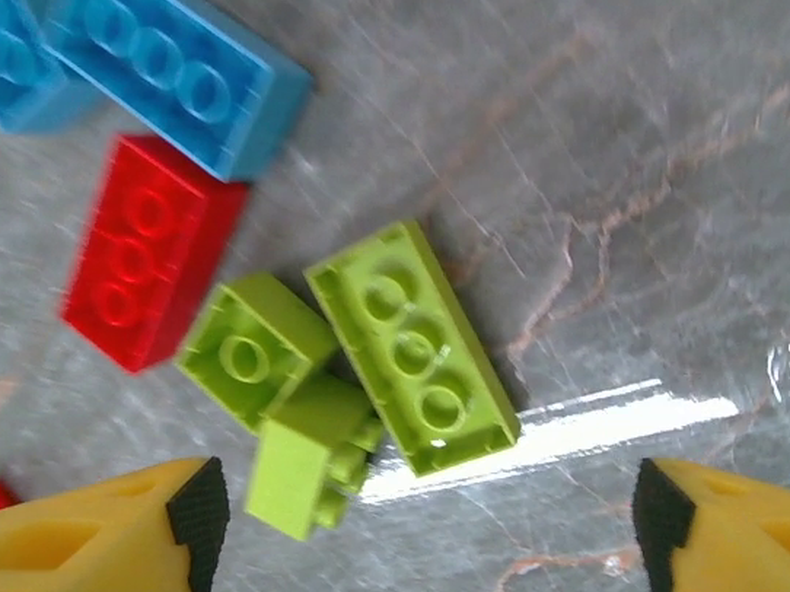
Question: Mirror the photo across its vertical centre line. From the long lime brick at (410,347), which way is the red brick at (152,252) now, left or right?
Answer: right

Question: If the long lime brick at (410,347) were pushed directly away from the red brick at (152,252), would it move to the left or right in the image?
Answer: right

